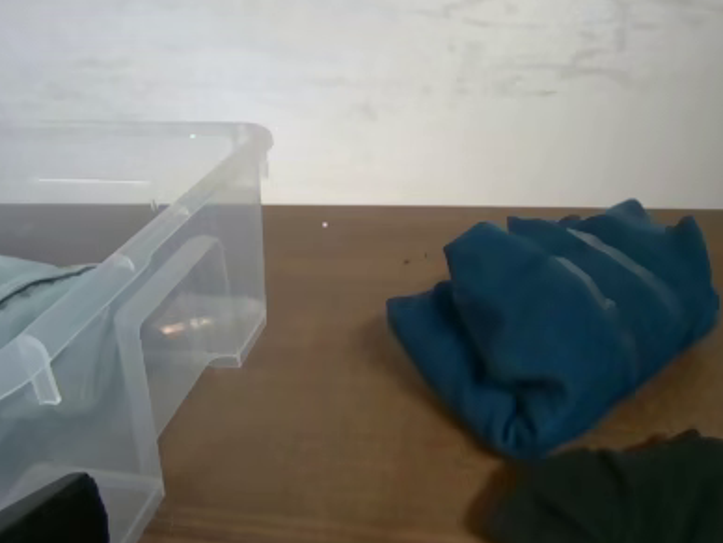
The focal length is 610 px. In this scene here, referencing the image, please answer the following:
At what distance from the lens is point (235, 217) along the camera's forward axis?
365mm

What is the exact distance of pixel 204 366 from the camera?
392 millimetres

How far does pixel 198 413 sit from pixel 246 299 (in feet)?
0.27

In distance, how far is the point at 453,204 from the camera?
617 mm

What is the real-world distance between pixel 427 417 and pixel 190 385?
148 millimetres

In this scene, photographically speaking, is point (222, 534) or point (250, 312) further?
point (250, 312)

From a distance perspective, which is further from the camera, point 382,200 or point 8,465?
point 382,200

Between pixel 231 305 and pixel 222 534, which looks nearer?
pixel 222 534

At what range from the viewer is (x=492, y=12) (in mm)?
524

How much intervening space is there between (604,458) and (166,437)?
9.25 inches

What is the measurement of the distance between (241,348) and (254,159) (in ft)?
0.41

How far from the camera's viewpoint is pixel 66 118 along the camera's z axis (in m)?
0.63

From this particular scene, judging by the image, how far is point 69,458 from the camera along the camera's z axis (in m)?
0.25

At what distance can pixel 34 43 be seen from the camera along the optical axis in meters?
0.60

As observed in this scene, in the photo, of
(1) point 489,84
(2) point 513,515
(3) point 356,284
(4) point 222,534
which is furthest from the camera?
(1) point 489,84

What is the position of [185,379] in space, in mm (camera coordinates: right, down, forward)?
(-105, 65, 365)

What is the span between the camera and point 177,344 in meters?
0.34

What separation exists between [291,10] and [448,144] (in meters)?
0.19

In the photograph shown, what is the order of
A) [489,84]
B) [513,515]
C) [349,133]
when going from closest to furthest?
1. [513,515]
2. [489,84]
3. [349,133]

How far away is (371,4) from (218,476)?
16.33 inches

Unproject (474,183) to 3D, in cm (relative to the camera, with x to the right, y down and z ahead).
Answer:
(11.4, -8.8, 60.4)

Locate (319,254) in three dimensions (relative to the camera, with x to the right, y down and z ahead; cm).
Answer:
(-3.6, -1.4, 53.4)

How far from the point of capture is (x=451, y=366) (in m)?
0.32
